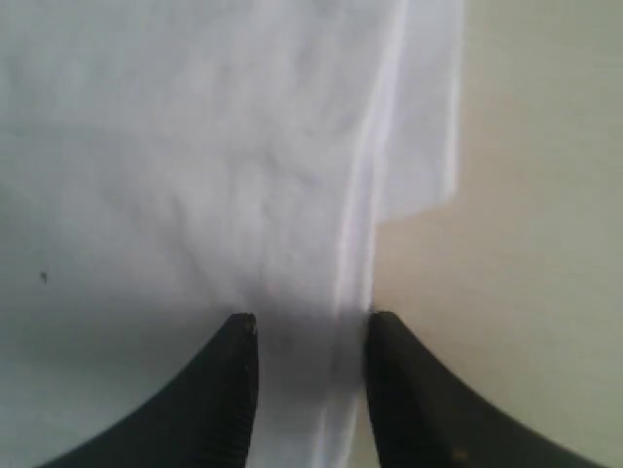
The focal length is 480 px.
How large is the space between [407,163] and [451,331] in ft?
0.147

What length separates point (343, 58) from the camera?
118mm

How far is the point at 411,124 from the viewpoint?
119 millimetres

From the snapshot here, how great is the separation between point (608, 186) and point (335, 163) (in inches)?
2.50

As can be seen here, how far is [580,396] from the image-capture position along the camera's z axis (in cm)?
11.6

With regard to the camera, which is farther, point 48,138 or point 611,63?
point 48,138

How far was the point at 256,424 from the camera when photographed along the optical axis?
0.437ft

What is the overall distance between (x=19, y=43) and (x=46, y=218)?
0.176ft

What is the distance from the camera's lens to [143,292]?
139 millimetres

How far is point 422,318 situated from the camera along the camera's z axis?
0.414 feet

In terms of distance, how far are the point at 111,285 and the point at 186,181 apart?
0.132ft

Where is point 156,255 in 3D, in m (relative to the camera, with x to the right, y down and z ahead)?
(-0.044, 0.011, 0.136)

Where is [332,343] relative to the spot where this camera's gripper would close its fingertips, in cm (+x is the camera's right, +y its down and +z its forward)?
(0.6, 0.1, 0.4)

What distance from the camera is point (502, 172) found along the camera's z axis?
0.119 m

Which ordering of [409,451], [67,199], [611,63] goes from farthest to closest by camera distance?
[67,199]
[611,63]
[409,451]

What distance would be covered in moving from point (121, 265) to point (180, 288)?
2.0 cm

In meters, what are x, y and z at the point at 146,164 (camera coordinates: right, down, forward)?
(-0.046, -0.015, 0.135)

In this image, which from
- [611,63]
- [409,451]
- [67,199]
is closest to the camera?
[409,451]

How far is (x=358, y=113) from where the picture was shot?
0.117 meters

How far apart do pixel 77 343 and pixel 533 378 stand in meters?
0.129

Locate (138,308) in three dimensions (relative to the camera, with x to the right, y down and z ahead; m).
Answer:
(-0.050, 0.027, 0.140)

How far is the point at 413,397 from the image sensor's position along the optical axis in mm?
80

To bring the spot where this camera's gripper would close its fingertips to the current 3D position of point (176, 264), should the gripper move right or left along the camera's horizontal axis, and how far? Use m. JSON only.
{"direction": "left", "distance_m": 0.037}

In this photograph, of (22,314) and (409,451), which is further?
(22,314)

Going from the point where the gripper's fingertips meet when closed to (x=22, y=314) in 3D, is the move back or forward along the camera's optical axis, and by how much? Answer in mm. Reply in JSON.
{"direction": "forward", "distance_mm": 32}

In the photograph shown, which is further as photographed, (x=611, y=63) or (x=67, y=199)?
(x=67, y=199)

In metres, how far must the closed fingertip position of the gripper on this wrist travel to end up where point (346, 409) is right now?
0.022
